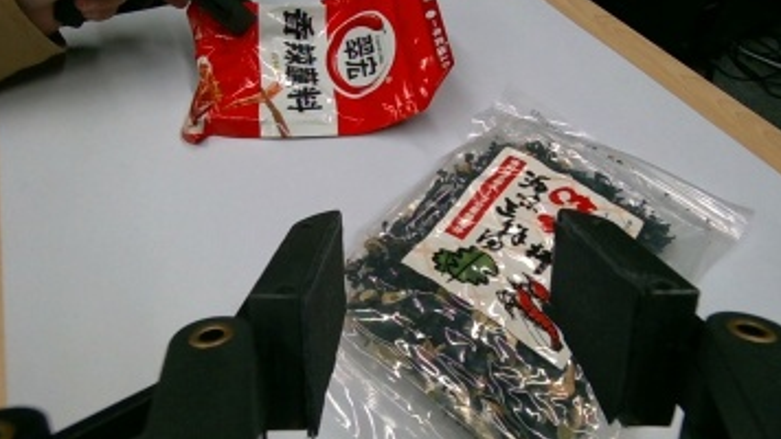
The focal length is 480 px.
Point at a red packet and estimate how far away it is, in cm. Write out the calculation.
Position in the image: (334, 69)
Edges: (196, 93), (441, 25)
Size in the image = sqrt((441 - 196)**2 + (93 - 25)**2) = 254 px
Physical size ~ 19.5 cm
Depth = focal length * physical size / size in the image = 480 * 19.5 / 254 = 36.9 cm
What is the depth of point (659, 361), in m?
0.07
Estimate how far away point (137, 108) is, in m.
0.38
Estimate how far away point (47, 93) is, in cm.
38.7
